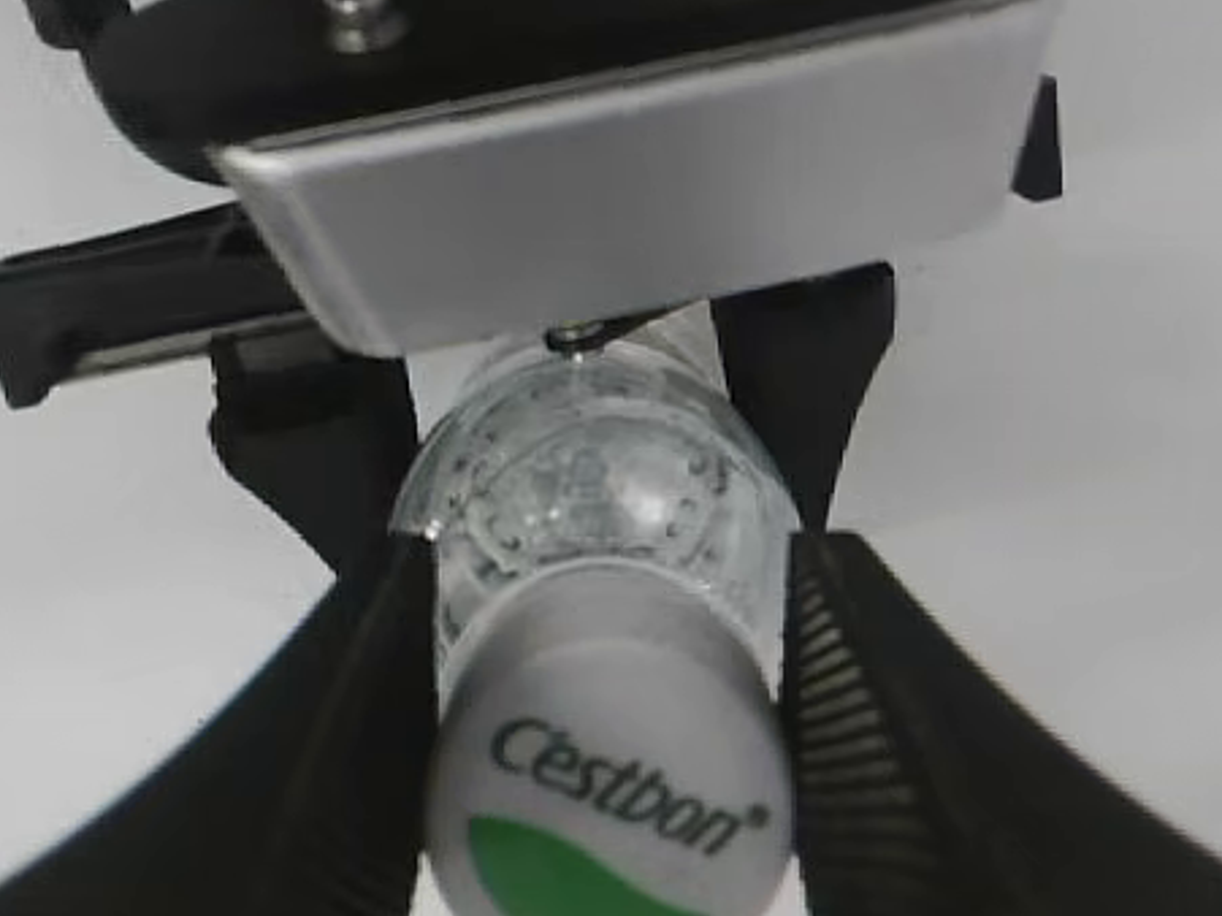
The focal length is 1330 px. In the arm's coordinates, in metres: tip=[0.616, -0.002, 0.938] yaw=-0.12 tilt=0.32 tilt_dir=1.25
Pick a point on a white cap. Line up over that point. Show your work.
White cap: at (602, 827)
Spot straight below the gripper: (617, 635)
Gap right in the picture ~ -0.003 m
Gap up in the picture ~ -0.010 m
Picture right, in the arm's axes = (cos(yaw), sin(yaw)) = (cos(-0.12), sin(-0.12)) = (0.993, -0.120)
Picture up, in the arm's axes = (-sin(yaw), cos(yaw)) = (0.120, 0.993)
Move = gap right * picture right + gap up * picture up = -0.003 * (0.993, -0.120) + (-0.010) * (0.120, 0.993) = (-0.004, -0.010) m
Goal = tip + move = (0.616, -0.002) + (-0.004, -0.010) = (0.612, -0.012) m
Distance to move = sqrt((-0.004)**2 + (-0.010)**2) = 0.011 m
Lined up already (within 0.02 m)? 0.011 < 0.02, so yes
